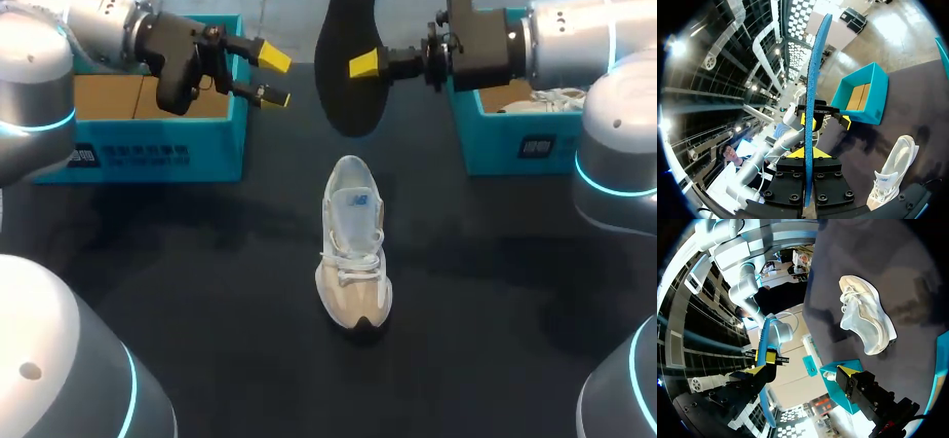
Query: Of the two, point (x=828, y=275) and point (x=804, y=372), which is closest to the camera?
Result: point (x=828, y=275)
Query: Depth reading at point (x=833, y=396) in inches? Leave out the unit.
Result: 24.5
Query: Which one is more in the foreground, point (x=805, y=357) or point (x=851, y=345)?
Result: point (x=851, y=345)
